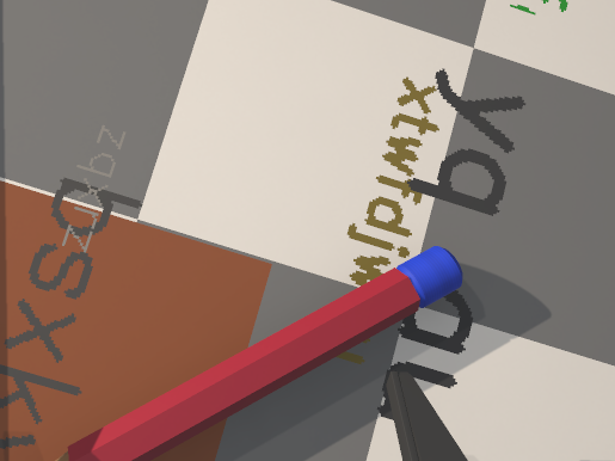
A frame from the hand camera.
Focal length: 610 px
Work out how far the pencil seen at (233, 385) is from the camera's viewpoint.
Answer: 11.0 centimetres
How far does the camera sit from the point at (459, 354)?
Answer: 12.9 centimetres
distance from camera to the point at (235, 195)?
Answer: 12.4 centimetres
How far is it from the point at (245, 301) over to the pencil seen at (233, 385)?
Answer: 1.8 centimetres
